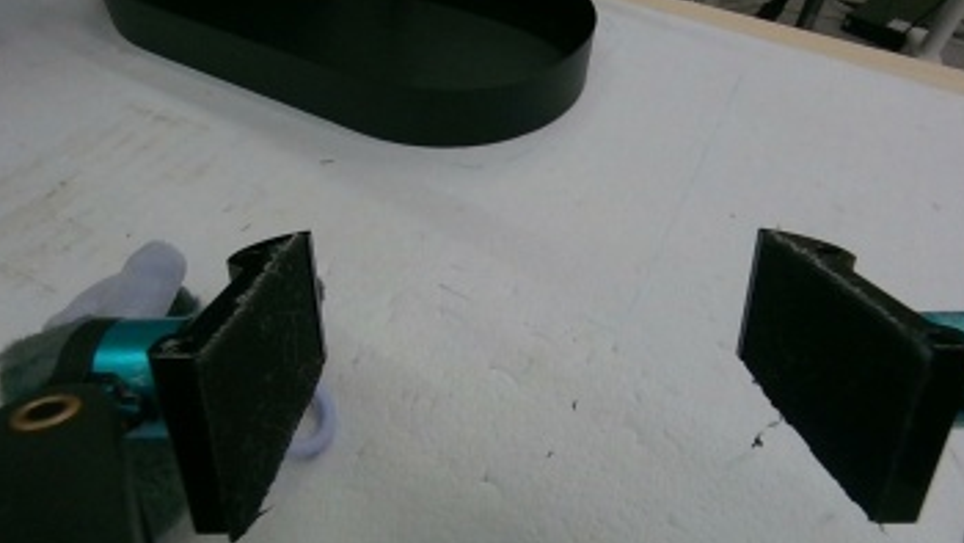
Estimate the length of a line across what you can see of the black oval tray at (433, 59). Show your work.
Physical size ≈ 21.1 cm
Edges: (174, 57), (588, 57)
Size in the image = 588 - 174 = 414 px
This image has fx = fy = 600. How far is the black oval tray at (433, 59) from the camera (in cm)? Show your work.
Distance from the camera = focal length * physical size / size in the image = 600 * 21.1 / 414 = 30.6 cm
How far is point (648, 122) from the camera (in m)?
0.291
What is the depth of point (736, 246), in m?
0.236
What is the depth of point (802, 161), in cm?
27.4
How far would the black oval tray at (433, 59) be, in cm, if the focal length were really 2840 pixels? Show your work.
Distance from the camera = focal length * physical size / size in the image = 2840 * 21.1 / 414 = 144.7 cm
